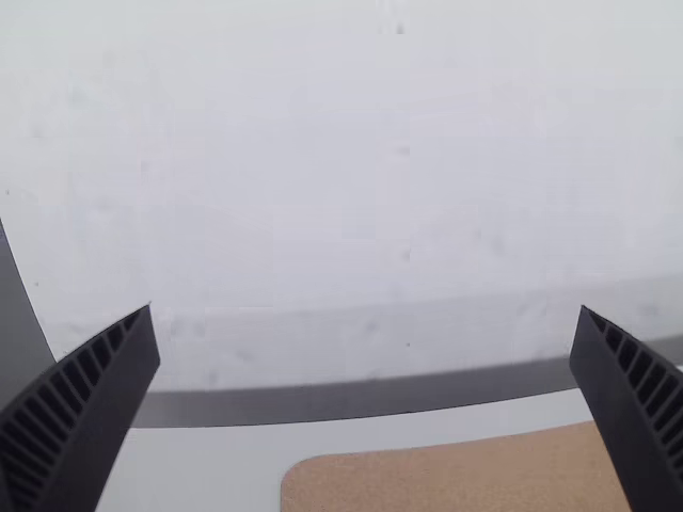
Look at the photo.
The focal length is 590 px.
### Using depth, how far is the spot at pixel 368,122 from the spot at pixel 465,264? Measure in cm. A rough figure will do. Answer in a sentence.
The vector from the spot at pixel 368,122 to the spot at pixel 465,264 has a length of 24 centimetres.

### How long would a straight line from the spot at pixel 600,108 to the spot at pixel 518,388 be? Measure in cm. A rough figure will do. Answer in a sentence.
The Euclidean distance from the spot at pixel 600,108 to the spot at pixel 518,388 measures 47 centimetres.

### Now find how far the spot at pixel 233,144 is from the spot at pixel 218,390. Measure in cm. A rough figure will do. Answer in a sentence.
As the crow flies, the spot at pixel 218,390 to the spot at pixel 233,144 is 40 centimetres.

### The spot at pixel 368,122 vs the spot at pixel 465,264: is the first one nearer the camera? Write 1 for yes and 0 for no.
1

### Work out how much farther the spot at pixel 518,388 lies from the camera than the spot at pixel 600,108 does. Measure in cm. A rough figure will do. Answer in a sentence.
From the camera, the spot at pixel 518,388 is more distant than the spot at pixel 600,108 by 23 centimetres.

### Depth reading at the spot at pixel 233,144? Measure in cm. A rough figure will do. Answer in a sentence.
Measured from the camera, the spot at pixel 233,144 is 69 centimetres away.

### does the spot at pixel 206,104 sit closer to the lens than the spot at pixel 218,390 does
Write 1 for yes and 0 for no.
1

